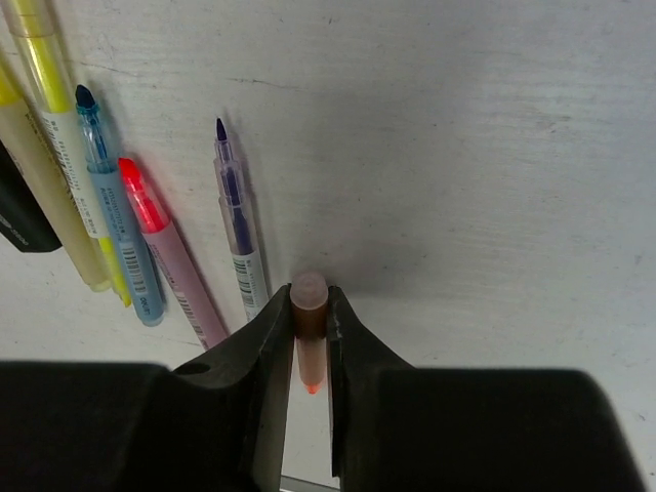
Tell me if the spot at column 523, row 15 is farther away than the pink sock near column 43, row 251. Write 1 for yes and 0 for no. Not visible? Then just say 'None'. None
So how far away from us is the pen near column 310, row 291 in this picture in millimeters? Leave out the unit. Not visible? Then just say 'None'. 131
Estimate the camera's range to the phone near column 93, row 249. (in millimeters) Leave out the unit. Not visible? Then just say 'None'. None
